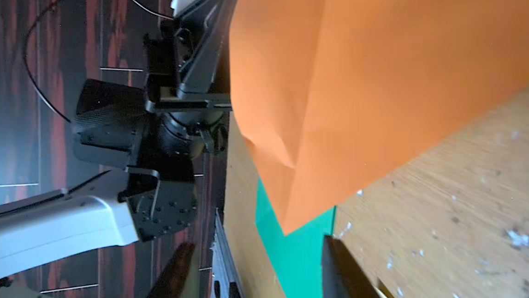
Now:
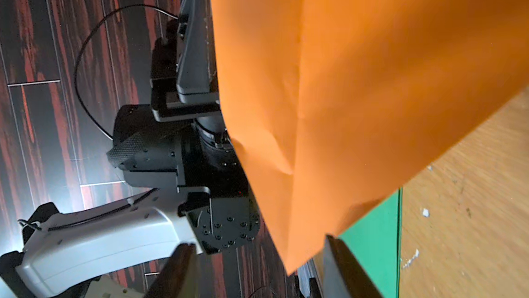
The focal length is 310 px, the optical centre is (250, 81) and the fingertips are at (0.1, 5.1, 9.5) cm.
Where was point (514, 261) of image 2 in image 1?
[421, 209]
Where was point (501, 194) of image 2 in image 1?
[415, 167]
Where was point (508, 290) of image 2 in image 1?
[415, 231]
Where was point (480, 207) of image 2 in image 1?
[401, 178]
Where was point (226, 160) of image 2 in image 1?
[180, 149]
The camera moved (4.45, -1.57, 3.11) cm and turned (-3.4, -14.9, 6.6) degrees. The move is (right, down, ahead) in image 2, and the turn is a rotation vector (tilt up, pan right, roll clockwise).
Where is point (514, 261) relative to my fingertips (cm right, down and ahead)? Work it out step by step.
Same point in image 1: (421, 209)
Lens distortion: small
Without the rotation = (421, 209) rotated by (3.4, 14.9, -6.6) degrees = (557, 184)
Parallax in y = 184 - 261 = -77 px
Pixels from centre = 184 - 81 = 103 px
Depth = (focal length * move down - pixels from centre * move ahead) / parallax = (310 * (-1.57) - 103 * 3.11) / (-77) = (-486.7 - 320.33) / (-77) = -807.03 / (-77) = 10.5 cm
Right of the camera ~ 8.9 cm
Down from the camera ~ 5.7 cm
Offset = (right, down, depth) - fingertips = (8.9, 5.7, 10.5) - (0.1, 5.1, 9.5) = (8.8, 0.6, 1.0) cm
Is that point where the fingertips would close? no
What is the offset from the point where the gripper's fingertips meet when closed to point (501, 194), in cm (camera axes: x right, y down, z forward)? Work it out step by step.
Same point in image 1: (415, 167)
Lens distortion: small
Without the rotation = (415, 167) rotated by (3.4, 14.9, -6.6) degrees = (545, 135)
Parallax in y = 135 - 194 = -59 px
Pixels from centre = 135 - 81 = 54 px
Depth = (focal length * move down - pixels from centre * move ahead) / parallax = (310 * (-1.57) - 54 * 3.11) / (-59) = (-486.7 - 167.94) / (-59) = -654.64 / (-59) = 11.1 cm
Right of the camera ~ 9.0 cm
Down from the camera ~ 3.8 cm
Offset = (right, down, depth) - fingertips = (9.0, 3.8, 11.1) - (0.1, 5.1, 9.5) = (8.9, -1.3, 1.6) cm
Is that point where the fingertips would close? no
